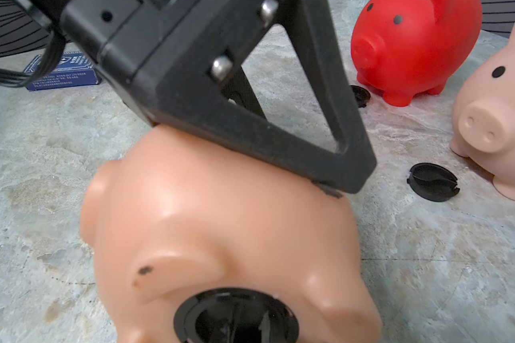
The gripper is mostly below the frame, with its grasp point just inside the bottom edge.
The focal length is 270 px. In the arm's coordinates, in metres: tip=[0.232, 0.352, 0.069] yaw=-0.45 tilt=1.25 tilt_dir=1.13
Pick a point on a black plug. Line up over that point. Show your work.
Black plug: pixel (188, 326)
Going straight down, the gripper lands at: (242, 333)
Gap right in the image ≈ -0.018 m
Gap up in the image ≈ -0.002 m
Image right, in the arm's axes = (cos(yaw), sin(yaw)) = (cos(-0.45), sin(-0.45)) = (0.900, -0.435)
Image up, in the arm's axes = (-sin(yaw), cos(yaw)) = (0.435, 0.900)
Move = gap right · image right + gap up · image up = -0.018 · (0.900, -0.435) + (-0.002) · (0.435, 0.900) = (-0.017, 0.006) m
Target = tip + move = (0.232, 0.352) + (-0.017, 0.006) = (0.215, 0.358) m
Distance to move = √((-0.017)² + 0.006²) = 0.018 m
Lined up before the move (within 0.02 m)? 0.018 < 0.02, so yes
